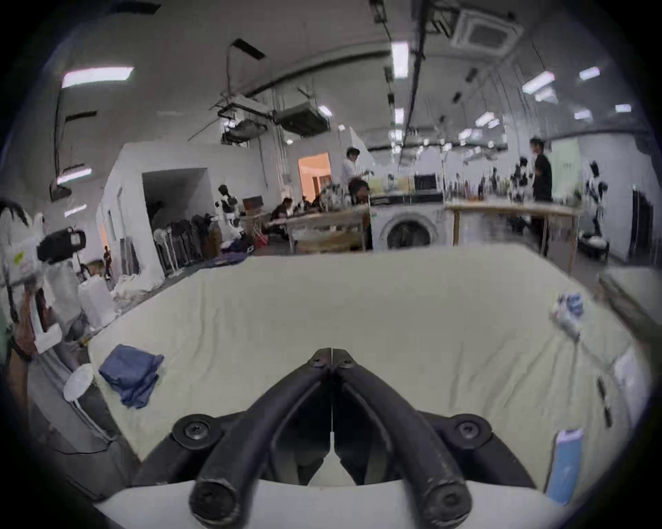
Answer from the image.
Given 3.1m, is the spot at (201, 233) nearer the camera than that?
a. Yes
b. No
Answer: b
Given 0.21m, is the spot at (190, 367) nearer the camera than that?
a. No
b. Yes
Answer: a
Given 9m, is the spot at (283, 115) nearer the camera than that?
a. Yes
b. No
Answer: a
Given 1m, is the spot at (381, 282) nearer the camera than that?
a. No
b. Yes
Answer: b
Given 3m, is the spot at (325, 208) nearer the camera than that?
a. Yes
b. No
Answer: a
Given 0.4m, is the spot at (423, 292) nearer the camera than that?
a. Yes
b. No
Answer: b
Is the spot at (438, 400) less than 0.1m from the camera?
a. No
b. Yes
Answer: a
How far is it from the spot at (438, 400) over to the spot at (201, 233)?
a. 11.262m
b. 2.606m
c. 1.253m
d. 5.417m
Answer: d
